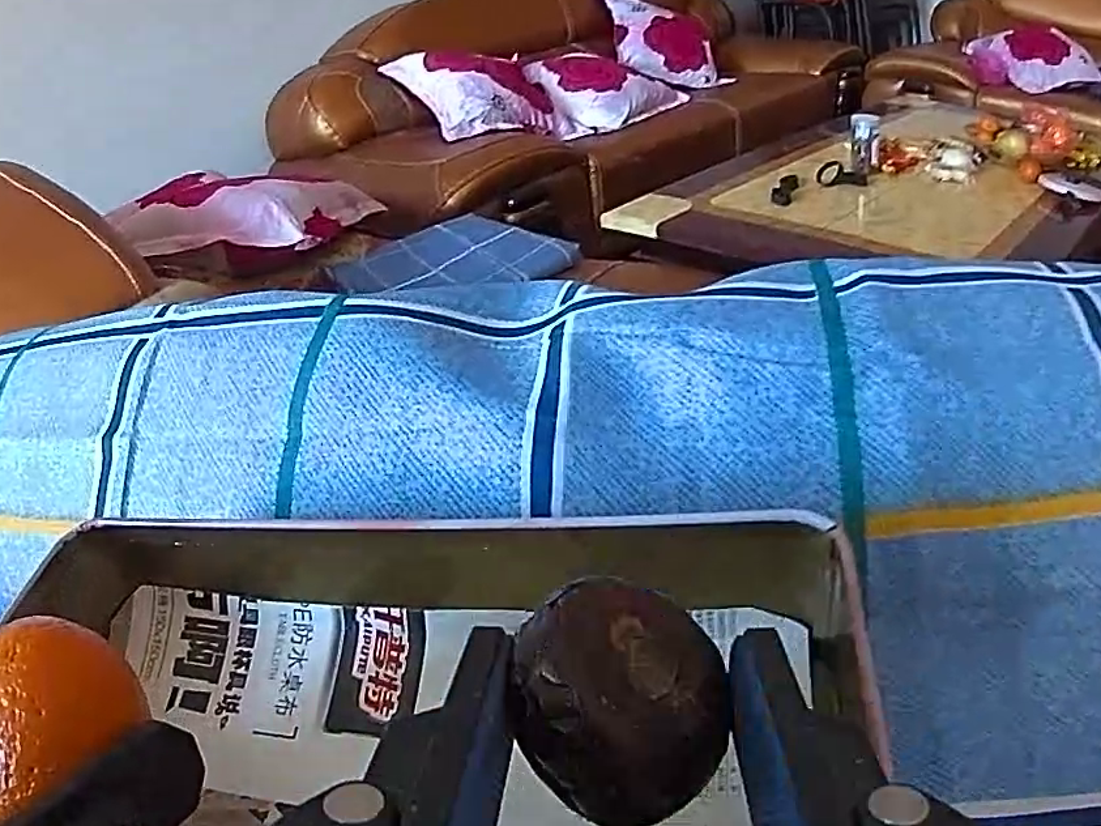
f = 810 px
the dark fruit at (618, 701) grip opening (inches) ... 1.4
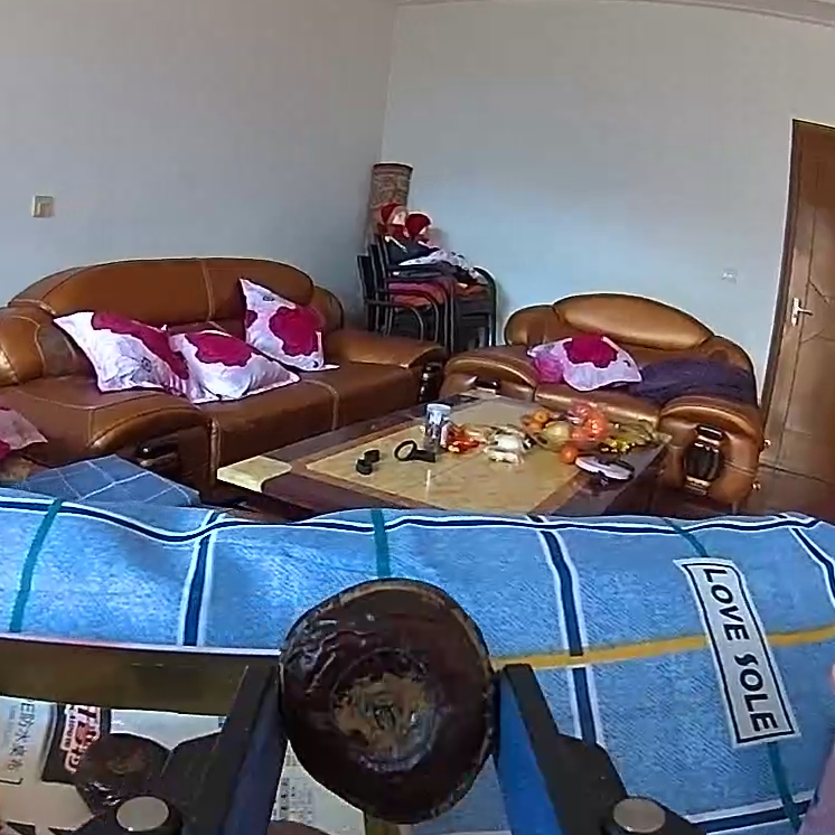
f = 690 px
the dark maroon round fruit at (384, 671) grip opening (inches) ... 1.4
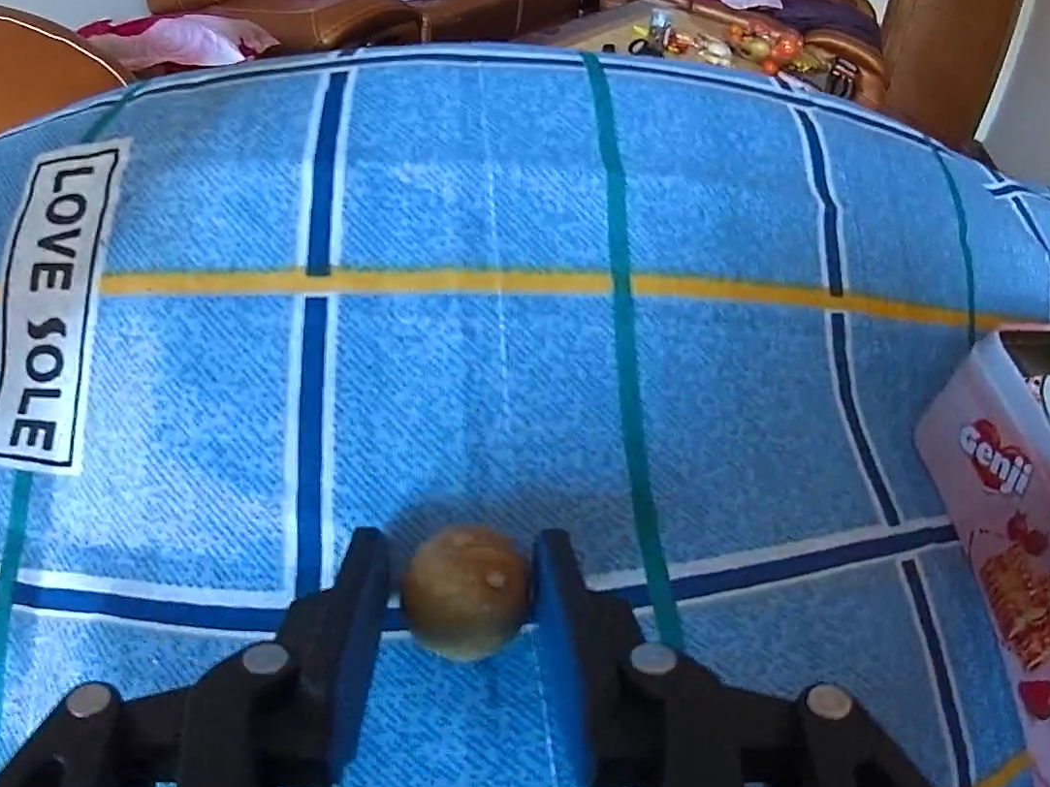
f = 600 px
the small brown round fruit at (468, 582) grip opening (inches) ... 1.0
